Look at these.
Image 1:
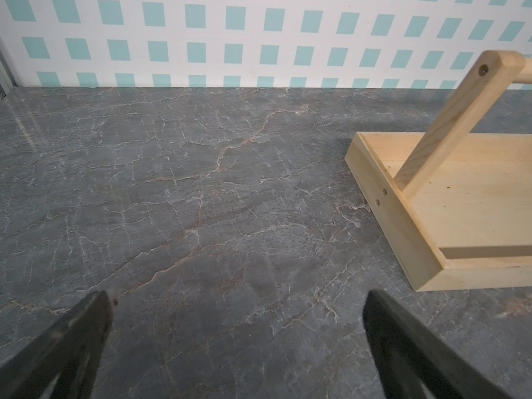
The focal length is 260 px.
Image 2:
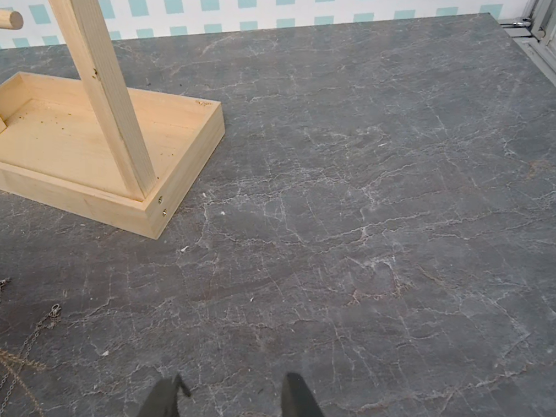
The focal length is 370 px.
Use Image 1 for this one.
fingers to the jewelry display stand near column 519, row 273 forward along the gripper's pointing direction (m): 0.08
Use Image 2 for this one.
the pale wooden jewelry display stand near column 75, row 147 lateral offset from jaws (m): 0.18 left
